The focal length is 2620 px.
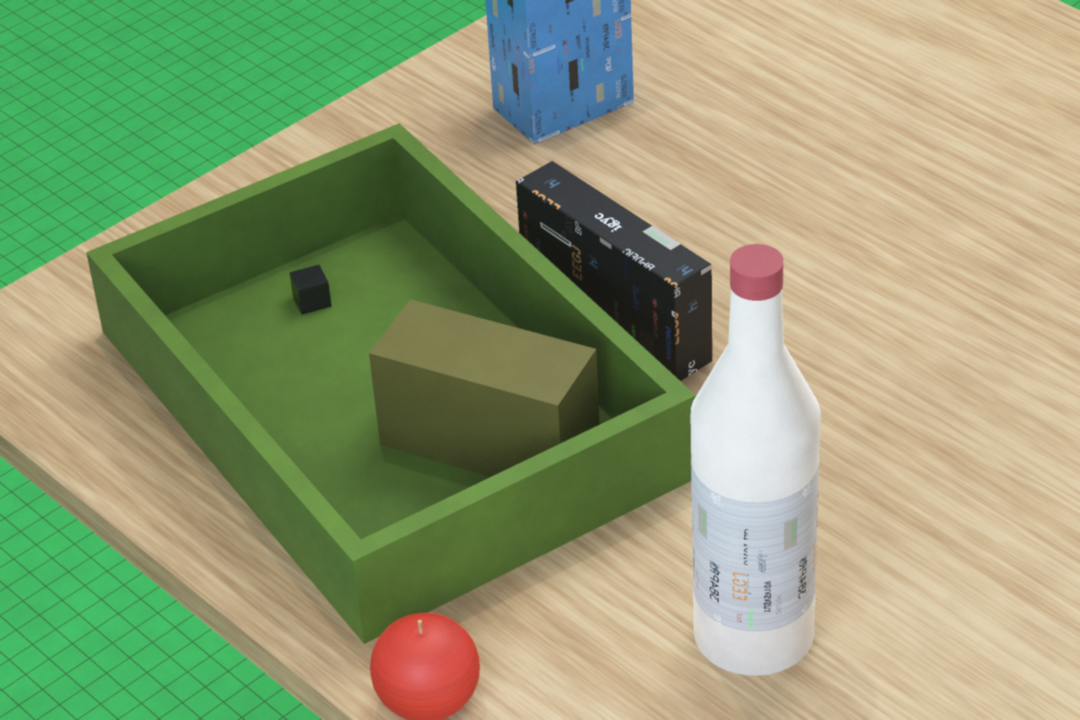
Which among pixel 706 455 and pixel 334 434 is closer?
pixel 706 455

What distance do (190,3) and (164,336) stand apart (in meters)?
2.093

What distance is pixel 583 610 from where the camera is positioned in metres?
1.680

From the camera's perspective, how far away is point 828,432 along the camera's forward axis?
1.795 m

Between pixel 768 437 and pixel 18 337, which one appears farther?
pixel 18 337

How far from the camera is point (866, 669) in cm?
163.0

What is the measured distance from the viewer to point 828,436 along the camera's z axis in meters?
1.792

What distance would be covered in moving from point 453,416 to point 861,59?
1.867 ft

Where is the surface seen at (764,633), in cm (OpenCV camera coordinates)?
(13.7, 16.8, 160.6)

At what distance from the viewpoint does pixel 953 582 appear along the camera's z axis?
5.521ft

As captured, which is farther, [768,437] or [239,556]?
[239,556]

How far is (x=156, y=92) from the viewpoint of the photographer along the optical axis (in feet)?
11.940

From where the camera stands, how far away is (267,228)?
193.0 centimetres

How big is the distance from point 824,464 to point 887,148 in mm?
363

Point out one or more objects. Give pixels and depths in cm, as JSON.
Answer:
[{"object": "cube", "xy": [310, 289], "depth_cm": 190.2}, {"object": "bottle", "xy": [754, 485], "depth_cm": 152.4}]

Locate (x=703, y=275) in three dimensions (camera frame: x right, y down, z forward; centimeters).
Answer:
(11.2, -5.8, 179.7)

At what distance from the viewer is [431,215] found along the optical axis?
194.7 cm

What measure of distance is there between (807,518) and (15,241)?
6.679ft
